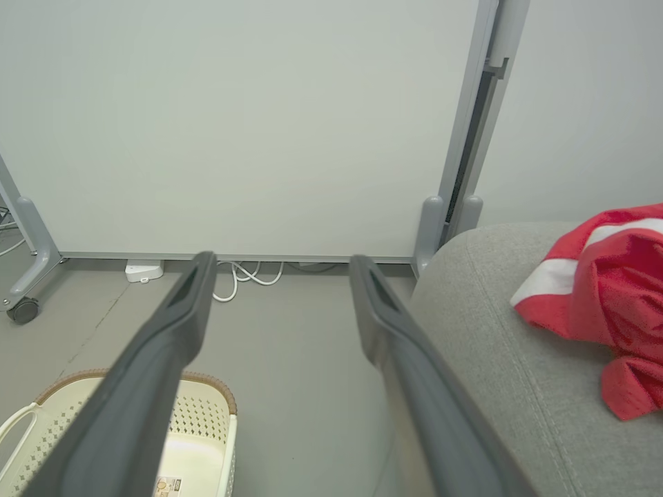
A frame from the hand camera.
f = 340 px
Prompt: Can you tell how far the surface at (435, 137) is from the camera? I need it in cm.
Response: 65.3 centimetres

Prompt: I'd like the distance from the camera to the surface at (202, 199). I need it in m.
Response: 0.712 metres

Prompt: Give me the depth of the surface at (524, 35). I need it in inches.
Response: 21.9 inches

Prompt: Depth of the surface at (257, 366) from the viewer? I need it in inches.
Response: 25.5 inches

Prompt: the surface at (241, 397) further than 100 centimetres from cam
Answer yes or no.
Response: no

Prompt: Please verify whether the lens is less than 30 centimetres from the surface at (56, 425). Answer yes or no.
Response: no

